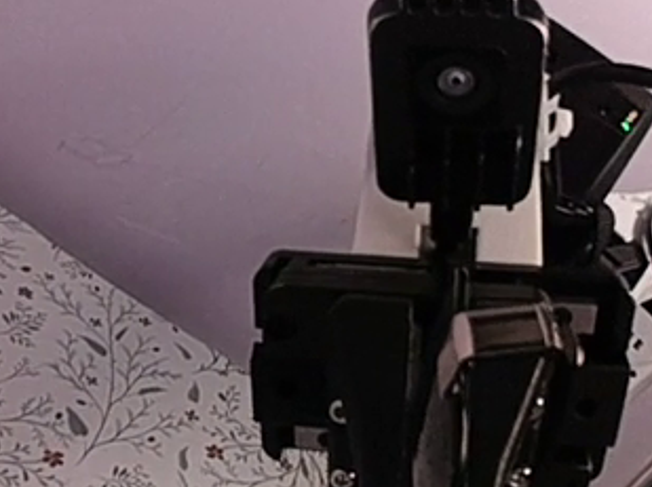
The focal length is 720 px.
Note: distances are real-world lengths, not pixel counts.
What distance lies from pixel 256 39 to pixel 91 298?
325 millimetres

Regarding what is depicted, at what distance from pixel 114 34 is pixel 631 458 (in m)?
0.798

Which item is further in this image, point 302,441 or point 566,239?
point 566,239

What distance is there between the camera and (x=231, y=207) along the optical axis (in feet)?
2.595

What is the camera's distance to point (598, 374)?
7.26 inches

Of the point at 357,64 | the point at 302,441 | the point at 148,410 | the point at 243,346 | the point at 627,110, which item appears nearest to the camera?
the point at 302,441

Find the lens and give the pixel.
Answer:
[501,429]

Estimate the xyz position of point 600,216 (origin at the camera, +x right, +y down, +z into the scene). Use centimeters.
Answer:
(10.6, -1.0, 26.5)

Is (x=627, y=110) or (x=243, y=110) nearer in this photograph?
(x=627, y=110)

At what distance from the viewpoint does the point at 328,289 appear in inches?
6.86

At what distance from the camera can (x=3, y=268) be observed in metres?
0.698

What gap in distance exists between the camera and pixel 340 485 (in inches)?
6.94

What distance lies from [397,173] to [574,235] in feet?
0.428

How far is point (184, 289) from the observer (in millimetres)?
838

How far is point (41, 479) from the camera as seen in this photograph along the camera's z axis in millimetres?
520

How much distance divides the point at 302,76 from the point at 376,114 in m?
0.595

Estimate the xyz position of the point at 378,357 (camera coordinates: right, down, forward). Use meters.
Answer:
(0.011, 0.025, 0.153)

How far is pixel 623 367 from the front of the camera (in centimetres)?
18.3
